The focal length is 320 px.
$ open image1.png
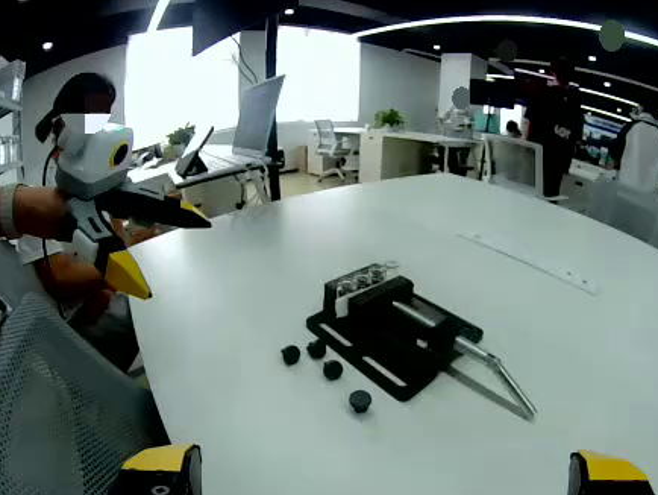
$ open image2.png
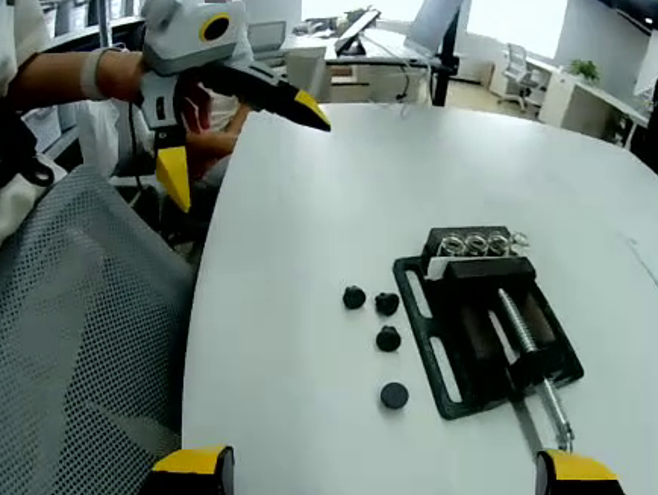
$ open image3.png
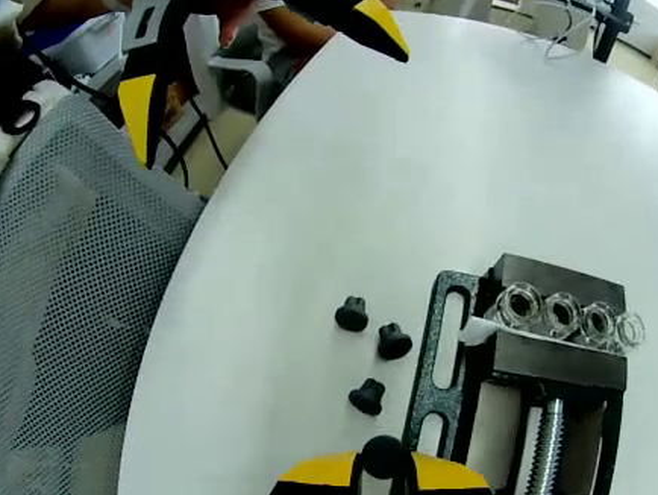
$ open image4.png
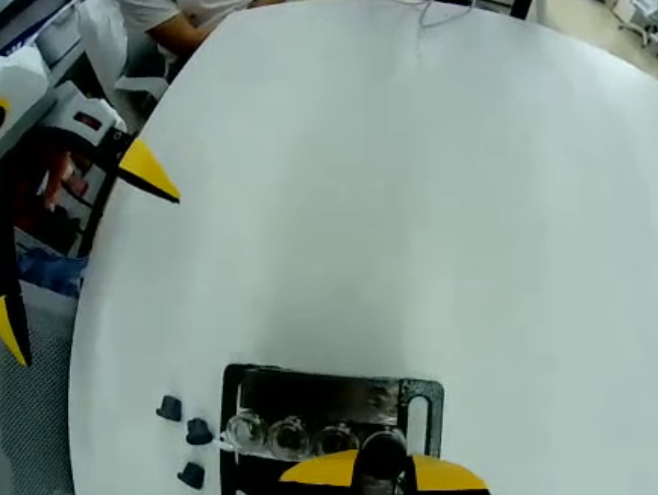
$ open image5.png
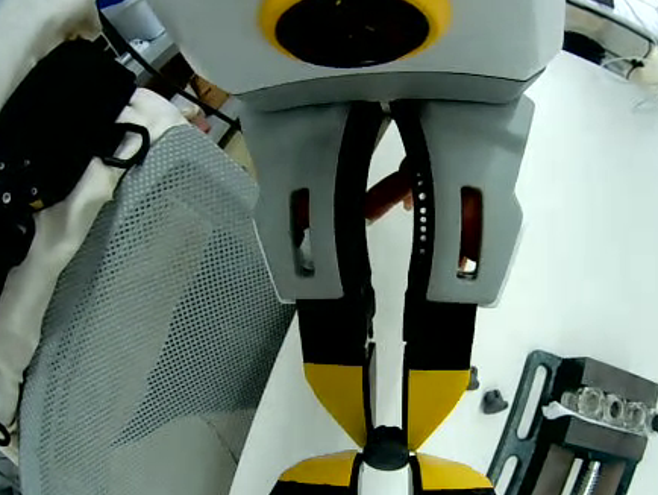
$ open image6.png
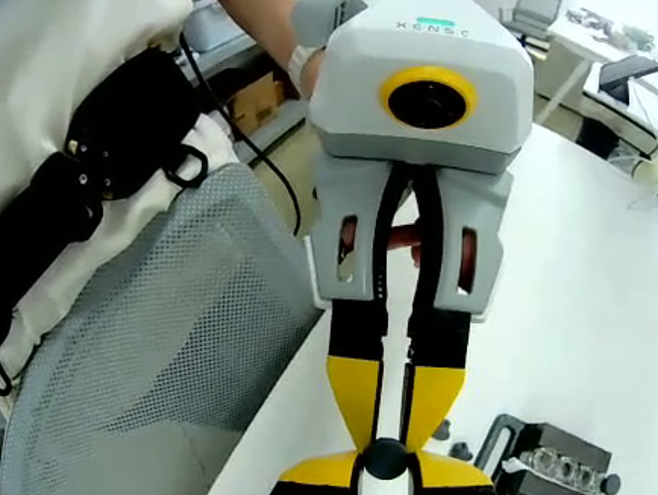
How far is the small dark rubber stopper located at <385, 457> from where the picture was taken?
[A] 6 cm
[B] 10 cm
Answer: [B]
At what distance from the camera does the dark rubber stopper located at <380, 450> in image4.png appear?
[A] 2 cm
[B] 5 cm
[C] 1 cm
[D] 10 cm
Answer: [D]
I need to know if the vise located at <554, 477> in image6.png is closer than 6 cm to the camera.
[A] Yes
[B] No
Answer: [B]
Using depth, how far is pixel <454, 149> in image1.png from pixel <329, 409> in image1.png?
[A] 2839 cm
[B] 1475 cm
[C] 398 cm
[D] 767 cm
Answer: [C]
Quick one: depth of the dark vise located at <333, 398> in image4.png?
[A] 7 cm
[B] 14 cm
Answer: [B]
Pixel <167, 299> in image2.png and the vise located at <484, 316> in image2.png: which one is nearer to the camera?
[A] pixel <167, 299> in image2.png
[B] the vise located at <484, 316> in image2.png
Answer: [B]
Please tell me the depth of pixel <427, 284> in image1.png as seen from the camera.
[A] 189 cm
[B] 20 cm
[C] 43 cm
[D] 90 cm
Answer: [C]
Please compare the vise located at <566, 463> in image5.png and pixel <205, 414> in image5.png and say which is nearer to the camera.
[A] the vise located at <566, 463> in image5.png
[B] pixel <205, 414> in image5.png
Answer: [A]
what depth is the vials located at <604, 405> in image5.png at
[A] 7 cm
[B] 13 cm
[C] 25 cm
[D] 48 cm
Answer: [B]
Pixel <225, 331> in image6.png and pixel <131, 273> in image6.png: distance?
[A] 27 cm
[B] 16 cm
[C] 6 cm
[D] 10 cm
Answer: [D]
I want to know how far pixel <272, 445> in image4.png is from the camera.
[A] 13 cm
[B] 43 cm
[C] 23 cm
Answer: [A]
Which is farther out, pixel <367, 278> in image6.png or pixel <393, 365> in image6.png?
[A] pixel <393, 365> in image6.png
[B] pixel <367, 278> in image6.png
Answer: [A]
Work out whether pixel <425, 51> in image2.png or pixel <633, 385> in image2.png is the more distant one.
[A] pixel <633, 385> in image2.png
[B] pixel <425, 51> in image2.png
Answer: [B]
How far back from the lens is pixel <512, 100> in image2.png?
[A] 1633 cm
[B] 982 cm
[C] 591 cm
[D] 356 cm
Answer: [D]
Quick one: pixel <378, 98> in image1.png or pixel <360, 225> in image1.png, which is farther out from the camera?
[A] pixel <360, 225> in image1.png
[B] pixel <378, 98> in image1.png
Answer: [B]
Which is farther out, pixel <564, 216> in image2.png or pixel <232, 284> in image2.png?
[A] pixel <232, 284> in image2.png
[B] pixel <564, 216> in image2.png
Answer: [B]
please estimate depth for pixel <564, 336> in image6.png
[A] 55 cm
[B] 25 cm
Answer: [B]
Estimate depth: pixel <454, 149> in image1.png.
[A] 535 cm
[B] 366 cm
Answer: [B]
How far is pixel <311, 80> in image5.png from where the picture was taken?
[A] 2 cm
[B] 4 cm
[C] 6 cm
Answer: [C]
